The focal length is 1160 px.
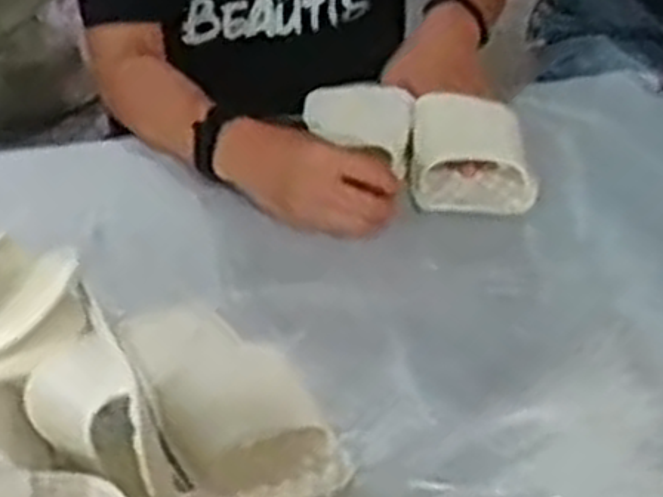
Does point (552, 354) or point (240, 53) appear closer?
point (552, 354)

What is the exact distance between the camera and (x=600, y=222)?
0.97 m

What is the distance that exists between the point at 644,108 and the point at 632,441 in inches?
21.88

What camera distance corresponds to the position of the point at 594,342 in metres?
0.84

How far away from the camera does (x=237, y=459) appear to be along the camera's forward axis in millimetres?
716

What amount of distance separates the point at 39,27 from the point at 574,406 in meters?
1.98

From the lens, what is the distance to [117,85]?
1190 millimetres

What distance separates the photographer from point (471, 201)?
3.452 ft

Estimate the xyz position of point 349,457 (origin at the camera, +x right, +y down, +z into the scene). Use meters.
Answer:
(0.012, 0.131, 0.731)

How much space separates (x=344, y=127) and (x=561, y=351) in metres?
0.39

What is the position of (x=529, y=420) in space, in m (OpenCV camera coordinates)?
(0.129, 0.112, 0.762)

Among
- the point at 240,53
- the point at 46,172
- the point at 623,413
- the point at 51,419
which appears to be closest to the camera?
the point at 51,419

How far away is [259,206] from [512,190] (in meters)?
0.22

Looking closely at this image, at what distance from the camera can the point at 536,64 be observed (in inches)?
60.71

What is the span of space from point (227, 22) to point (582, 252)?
2.220ft

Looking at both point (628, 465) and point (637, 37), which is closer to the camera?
point (628, 465)

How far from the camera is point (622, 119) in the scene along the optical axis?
3.892ft

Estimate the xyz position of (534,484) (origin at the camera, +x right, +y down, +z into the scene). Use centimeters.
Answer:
(12.2, 14.2, 70.4)

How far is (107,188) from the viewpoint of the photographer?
3.346 ft

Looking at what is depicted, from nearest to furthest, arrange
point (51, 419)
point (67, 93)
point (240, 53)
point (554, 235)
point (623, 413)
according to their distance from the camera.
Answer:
point (51, 419) < point (623, 413) < point (554, 235) < point (240, 53) < point (67, 93)

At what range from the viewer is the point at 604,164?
1.08 m

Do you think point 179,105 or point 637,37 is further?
point 637,37

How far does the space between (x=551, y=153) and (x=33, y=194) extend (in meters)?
0.47
